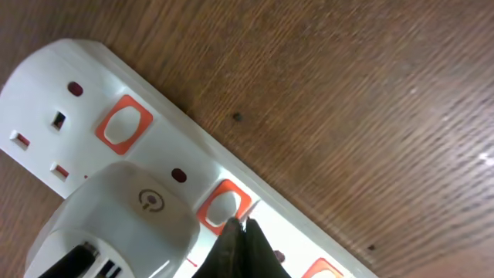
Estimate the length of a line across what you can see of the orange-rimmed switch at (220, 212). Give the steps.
True size ≈ 2.2 cm
Edges: (207, 228), (240, 189)
Size in the image = √((240 − 207)² + (228 − 189)²) = 51 px
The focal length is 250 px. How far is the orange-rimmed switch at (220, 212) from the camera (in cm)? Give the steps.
Depth = focal length × true size / size in the image = 250 × 2.2 / 51 = 10.8 cm
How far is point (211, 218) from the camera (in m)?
0.109
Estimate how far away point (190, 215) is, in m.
0.097
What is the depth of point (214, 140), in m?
0.121
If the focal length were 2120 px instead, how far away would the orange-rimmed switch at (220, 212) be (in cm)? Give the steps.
Depth = focal length × true size / size in the image = 2120 × 2.2 / 51 = 91.5 cm
